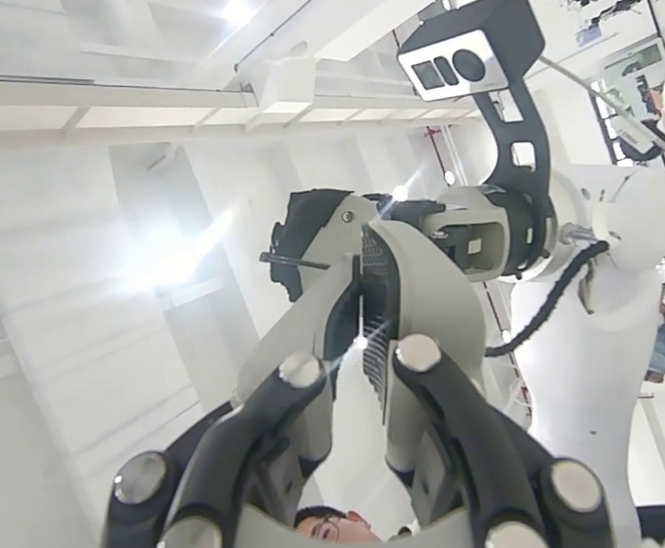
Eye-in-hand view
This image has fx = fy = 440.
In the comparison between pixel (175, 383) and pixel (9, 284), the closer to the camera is pixel (9, 284).
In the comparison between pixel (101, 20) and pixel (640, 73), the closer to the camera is pixel (101, 20).
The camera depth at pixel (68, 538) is 15ft.
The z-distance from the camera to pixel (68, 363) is 15ft.
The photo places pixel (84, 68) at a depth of 14ft.
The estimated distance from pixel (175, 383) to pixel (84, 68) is 11ft.
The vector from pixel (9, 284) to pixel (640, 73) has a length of 26ft.
